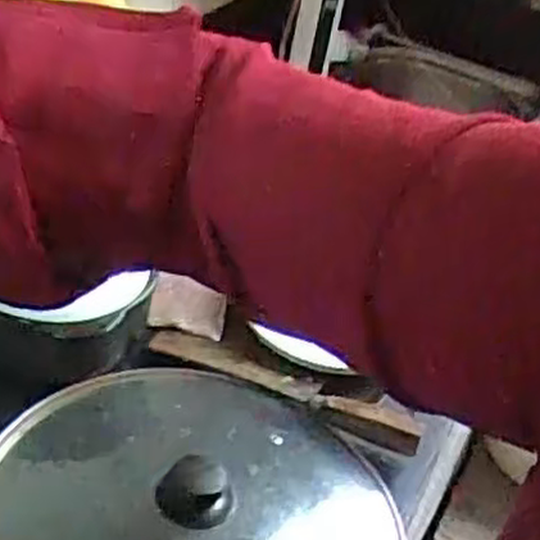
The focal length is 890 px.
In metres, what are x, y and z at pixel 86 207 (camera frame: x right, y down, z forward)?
(-0.064, -0.022, 0.313)

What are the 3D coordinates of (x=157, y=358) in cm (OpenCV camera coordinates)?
(-10.6, 8.3, 82.8)

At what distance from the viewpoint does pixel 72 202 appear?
308 mm

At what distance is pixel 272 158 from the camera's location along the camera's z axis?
1.046ft

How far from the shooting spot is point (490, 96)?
1.61 metres

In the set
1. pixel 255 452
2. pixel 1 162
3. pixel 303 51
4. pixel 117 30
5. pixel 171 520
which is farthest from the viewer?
pixel 303 51

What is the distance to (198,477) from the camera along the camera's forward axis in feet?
2.15

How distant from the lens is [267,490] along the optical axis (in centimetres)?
69.5

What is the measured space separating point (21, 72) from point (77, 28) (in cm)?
2.8

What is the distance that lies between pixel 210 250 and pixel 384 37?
1178 mm

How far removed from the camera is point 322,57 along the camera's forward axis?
135.4 centimetres

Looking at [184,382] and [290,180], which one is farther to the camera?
[184,382]

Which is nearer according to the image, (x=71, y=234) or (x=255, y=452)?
(x=71, y=234)

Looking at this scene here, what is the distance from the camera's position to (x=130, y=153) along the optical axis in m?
0.31

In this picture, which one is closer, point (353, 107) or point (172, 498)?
point (353, 107)

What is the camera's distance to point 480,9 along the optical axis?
1.56 metres

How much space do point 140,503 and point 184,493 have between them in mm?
54

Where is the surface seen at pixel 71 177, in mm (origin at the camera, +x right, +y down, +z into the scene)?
(-68, -32, 305)

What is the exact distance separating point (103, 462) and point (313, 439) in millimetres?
180

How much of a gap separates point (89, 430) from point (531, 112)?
3.801ft

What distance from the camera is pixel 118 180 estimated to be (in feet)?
1.03

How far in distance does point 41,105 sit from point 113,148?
29mm

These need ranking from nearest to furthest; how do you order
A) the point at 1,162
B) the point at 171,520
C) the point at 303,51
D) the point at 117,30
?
the point at 1,162, the point at 117,30, the point at 171,520, the point at 303,51
